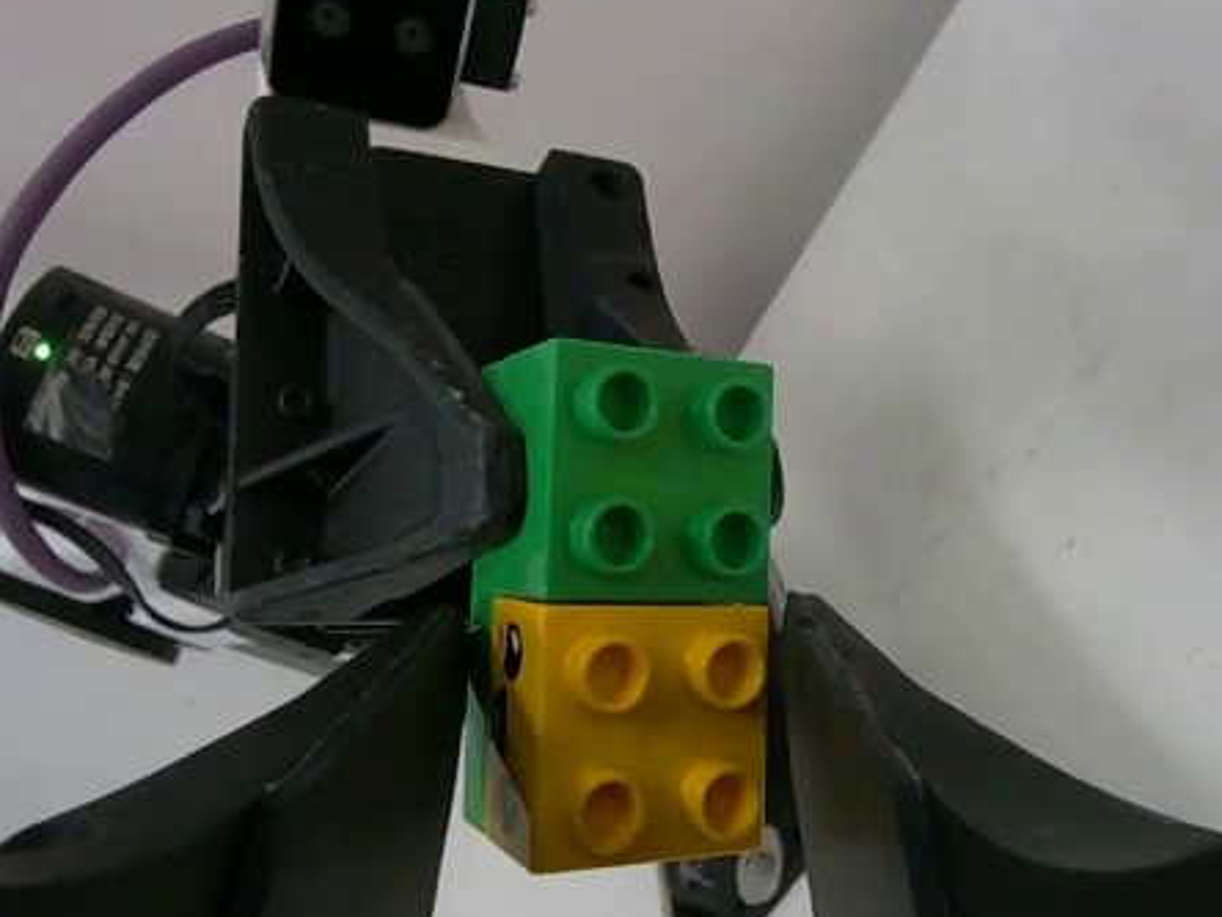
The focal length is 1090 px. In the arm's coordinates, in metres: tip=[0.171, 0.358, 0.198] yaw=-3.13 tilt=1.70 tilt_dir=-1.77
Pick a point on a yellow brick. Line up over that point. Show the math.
Yellow brick: at (637, 706)
Where the gripper would land: (625, 619)
Gap right in the image ≈ 0.003 m
Gap up in the image ≈ -0.018 m
Image right, in the arm's axes = (cos(yaw), sin(yaw)) = (cos(-3.13), sin(-3.13)) = (-1.000, -0.012)
Image up, in the arm's axes = (-sin(yaw), cos(yaw)) = (0.012, -1.000)
Move = gap right * image right + gap up * image up = 0.003 * (-1.000, -0.012) + (-0.018) * (0.012, -1.000) = (-0.003, 0.018) m
Goal = tip + move = (0.171, 0.358) + (-0.003, 0.018) = (0.168, 0.376) m
Distance to move = sqrt((-0.003)^2 + 0.018^2) = 0.018 m
Already lined up (within 0.02 m)? 0.018 < 0.02, so yes
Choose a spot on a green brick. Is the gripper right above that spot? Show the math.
Green brick: at (648, 441)
Where the gripper would land: (625, 619)
Gap right in the image ≈ 0.024 m
Gap up in the image ≈ 0.003 m
Image right, in the arm's axes = (cos(yaw), sin(yaw)) = (cos(-3.13), sin(-3.13)) = (-1.000, -0.012)
Image up, in the arm's axes = (-sin(yaw), cos(yaw)) = (0.012, -1.000)
Move = gap right * image right + gap up * image up = 0.024 * (-1.000, -0.012) + 0.003 * (0.012, -1.000) = (-0.024, -0.003) m
Goal = tip + move = (0.171, 0.358) + (-0.024, -0.003) = (0.147, 0.355) m
Distance to move = sqrt((-0.024)^2 + (-0.003)^2) = 0.024 m
Lined up (within 0.02 m)? 0.024 >= 0.02, so no
